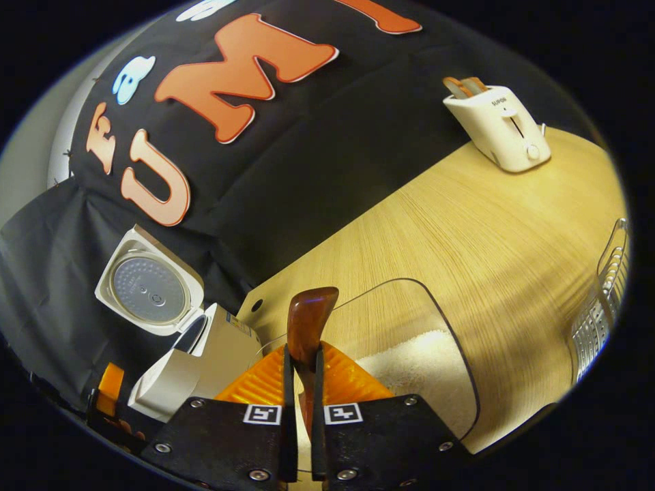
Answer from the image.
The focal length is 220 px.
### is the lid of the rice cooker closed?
no, it's open

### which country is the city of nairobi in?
nairobi is in kenya.

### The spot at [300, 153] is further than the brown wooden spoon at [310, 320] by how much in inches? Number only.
13.7

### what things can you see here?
a toaster with bread, an open rice cooker, a brown wooden utensil in a gripper, a metal wire rack, a clear mat or board, and big letters on a black backdrop

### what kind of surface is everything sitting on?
the things are on a light wood-grain tabletop in front of a black cloth backdrop.

